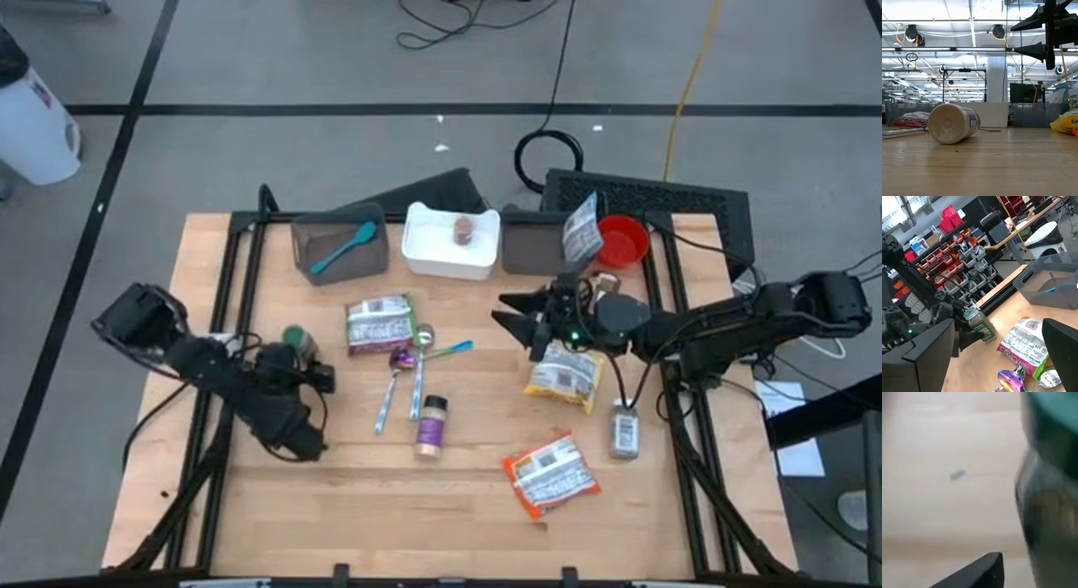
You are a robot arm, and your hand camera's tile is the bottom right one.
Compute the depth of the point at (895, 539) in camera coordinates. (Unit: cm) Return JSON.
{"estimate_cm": 18.2}

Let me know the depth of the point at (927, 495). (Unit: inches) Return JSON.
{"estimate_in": 7.6}

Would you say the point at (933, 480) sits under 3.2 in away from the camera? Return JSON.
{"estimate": false}

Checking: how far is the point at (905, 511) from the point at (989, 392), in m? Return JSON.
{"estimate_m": 0.100}

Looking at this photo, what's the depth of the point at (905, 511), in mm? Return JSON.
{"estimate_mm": 191}

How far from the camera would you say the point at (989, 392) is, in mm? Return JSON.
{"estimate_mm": 234}

